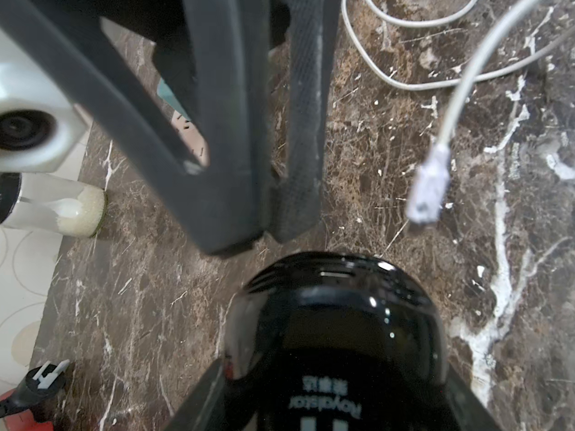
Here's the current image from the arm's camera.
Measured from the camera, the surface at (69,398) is 39.0cm away.
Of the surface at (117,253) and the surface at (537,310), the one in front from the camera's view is the surface at (537,310).
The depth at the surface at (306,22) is 8.4cm.
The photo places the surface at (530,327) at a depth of 14.1cm.
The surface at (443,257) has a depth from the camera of 17.2cm.
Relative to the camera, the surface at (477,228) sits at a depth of 16.3cm.
